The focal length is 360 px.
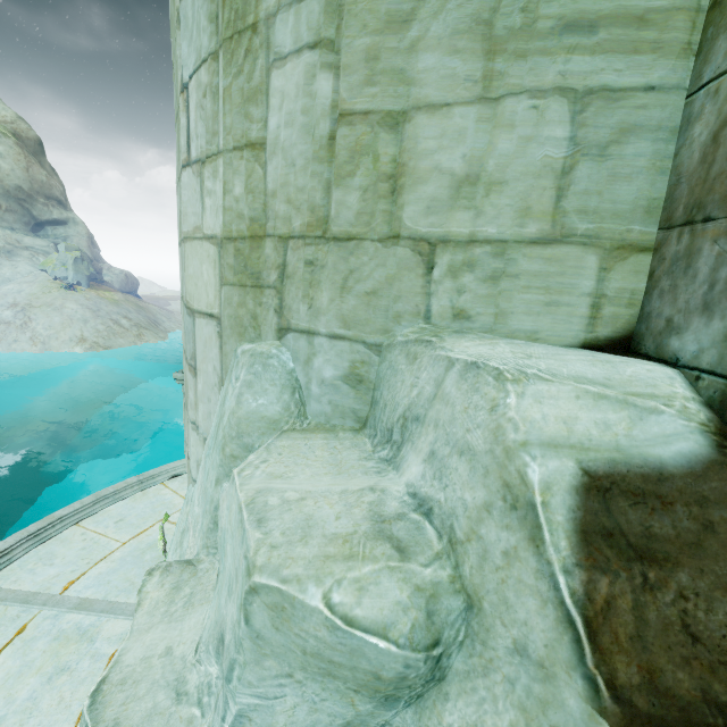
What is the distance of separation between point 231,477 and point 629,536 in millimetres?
1083

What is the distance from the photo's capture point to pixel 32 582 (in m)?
5.70

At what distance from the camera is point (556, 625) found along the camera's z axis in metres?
0.66

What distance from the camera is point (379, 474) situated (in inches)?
44.3

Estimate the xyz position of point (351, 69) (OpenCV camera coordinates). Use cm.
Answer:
(-4, -95, 118)

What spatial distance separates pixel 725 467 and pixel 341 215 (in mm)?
1211

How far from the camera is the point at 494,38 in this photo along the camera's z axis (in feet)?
3.33

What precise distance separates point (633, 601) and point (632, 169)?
1.04 m

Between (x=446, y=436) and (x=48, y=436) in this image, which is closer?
(x=446, y=436)

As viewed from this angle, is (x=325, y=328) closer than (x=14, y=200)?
Yes

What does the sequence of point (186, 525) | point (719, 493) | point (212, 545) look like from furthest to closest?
point (186, 525) → point (212, 545) → point (719, 493)

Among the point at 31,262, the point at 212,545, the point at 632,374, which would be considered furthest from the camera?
the point at 31,262

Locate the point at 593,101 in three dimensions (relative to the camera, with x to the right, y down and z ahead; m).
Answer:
(0.61, -0.70, 0.97)

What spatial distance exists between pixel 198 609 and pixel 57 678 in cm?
532

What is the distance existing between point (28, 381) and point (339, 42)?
48.6 m

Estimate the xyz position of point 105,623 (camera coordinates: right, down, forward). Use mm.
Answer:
(-3657, 3674, 5145)

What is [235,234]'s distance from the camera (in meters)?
1.62

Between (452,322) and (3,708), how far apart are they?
21.6 feet

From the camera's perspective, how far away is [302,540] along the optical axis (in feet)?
2.85

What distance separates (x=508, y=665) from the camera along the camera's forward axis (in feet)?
2.40

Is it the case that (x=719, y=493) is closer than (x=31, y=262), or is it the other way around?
(x=719, y=493)

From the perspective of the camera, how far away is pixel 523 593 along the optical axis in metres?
0.72

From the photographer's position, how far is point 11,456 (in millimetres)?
27328
